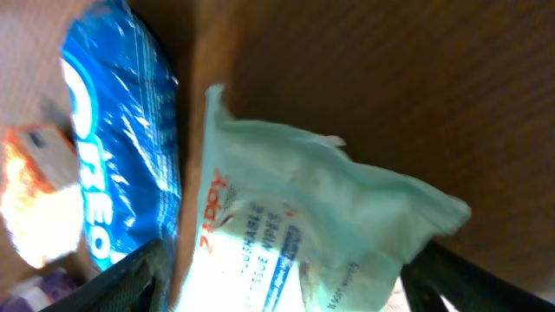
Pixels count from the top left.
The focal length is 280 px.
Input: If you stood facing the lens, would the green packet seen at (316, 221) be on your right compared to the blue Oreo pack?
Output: No
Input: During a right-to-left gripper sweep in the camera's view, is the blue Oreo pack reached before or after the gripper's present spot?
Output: After
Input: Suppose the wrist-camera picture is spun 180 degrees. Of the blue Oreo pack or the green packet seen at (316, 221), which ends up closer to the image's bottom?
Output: The blue Oreo pack
